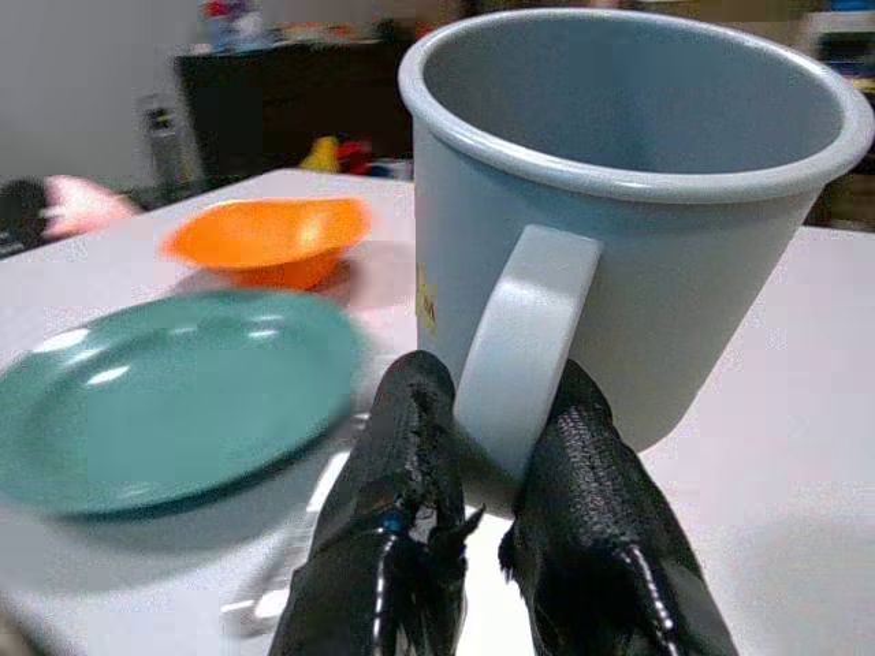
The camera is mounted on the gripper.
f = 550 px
Along the viewing direction, how far away is the mug? Answer in a sentence.
The mug has a depth from the camera of 149 millimeters.
Teleop here, how wide is the handle so I can set the jaws? Tell me briefly.
The handle is approximately 12 millimeters in width.
Camera-to-handle range? Answer in a sentence.
The handle has a depth from the camera of 69 millimeters.
If I'm looking through this camera, how far away is the plate at (166, 399)? Answer in a sentence.
The plate at (166, 399) lies at roughly 340 millimeters from the camera.
